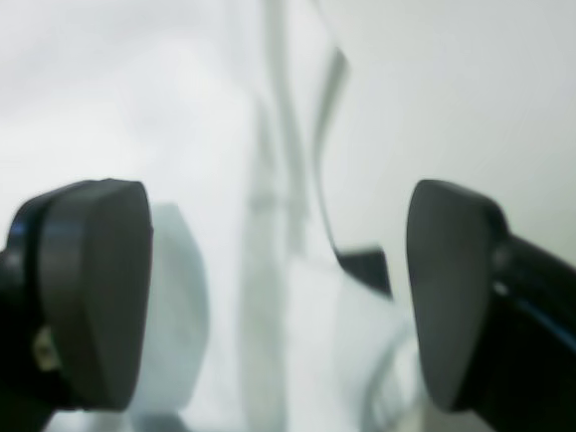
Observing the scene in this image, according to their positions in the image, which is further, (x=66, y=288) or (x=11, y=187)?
(x=11, y=187)

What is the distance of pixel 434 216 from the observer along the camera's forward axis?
9.9cm

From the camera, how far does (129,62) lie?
16.3 centimetres

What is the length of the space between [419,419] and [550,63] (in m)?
0.104

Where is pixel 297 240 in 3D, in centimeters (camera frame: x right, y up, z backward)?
(0.3, -0.7, -15.0)

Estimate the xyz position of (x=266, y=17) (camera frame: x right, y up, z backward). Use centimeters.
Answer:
(-0.6, 5.7, -16.0)

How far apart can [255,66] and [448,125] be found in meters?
0.057

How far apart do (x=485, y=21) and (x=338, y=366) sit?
103 mm

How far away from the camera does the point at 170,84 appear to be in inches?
6.34

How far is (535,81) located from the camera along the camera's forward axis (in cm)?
14.9

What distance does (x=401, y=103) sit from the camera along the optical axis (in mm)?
153

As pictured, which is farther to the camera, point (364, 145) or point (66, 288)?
point (364, 145)

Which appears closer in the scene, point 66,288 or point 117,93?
point 66,288

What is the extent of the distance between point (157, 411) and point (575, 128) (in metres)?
0.136

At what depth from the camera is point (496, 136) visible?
0.149 meters

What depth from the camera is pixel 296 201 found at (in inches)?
5.98

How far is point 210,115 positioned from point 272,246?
41 mm

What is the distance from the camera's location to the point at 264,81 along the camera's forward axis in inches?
6.24

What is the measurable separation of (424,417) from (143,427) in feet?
0.249

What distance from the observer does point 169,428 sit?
0.467 feet

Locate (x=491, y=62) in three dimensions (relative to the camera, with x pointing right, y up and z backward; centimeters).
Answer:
(5.6, 4.2, -15.1)
